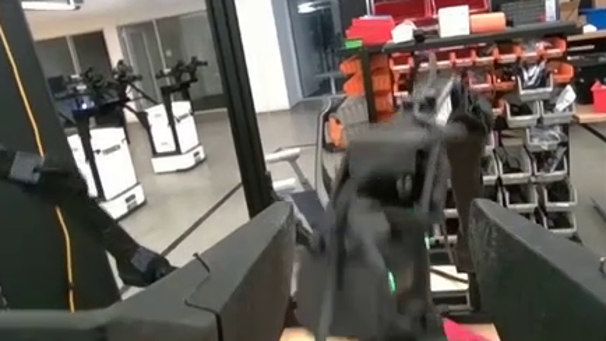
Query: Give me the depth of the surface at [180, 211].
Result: Depth: 13.4 feet.
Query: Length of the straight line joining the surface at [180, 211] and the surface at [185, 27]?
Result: That's roughly 7.7 feet.
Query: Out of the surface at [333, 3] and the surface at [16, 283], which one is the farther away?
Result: the surface at [333, 3]
